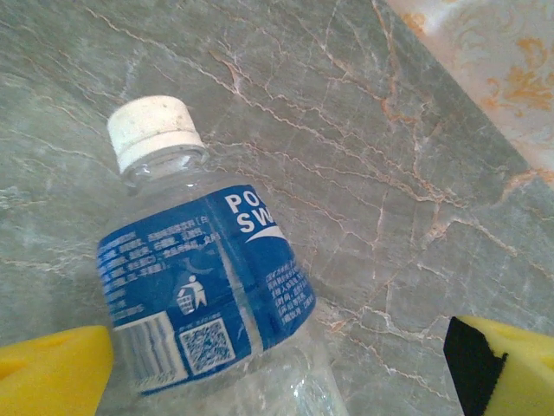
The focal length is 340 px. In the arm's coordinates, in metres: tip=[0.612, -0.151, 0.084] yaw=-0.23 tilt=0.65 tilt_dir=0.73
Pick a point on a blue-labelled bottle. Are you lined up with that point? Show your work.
Blue-labelled bottle: pixel (210, 298)
Spot straight below the gripper: (274, 333)
Error right in the picture ≈ -0.018 m
Error up in the picture ≈ 0.010 m
Picture right, in the arm's axes = (cos(yaw), sin(yaw)) = (cos(-0.23), sin(-0.23)) = (0.974, -0.228)
Picture up, in the arm's axes = (-sin(yaw), cos(yaw)) = (0.228, 0.974)
Move = error right * picture right + error up * picture up = -0.018 * (0.974, -0.228) + 0.010 * (0.228, 0.974) = (-0.015, 0.014) m
New position = tip + move = (0.612, -0.151) + (-0.015, 0.014) = (0.597, -0.137) m
Length of the move = sqrt((-0.015)^2 + 0.014^2) = 0.021 m
Lined up (within 0.02 m)? 0.021 >= 0.02, so no
